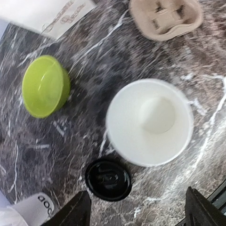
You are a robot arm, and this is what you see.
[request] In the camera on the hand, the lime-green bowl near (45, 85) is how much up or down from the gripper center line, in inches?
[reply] Up 0.7 inches.
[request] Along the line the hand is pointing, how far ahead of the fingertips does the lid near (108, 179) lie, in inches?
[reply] 5.9 inches.
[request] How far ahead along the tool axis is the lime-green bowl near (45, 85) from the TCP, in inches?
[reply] 9.2 inches.
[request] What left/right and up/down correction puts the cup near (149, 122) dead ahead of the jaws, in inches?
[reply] Right 0.5 inches / up 0.5 inches.
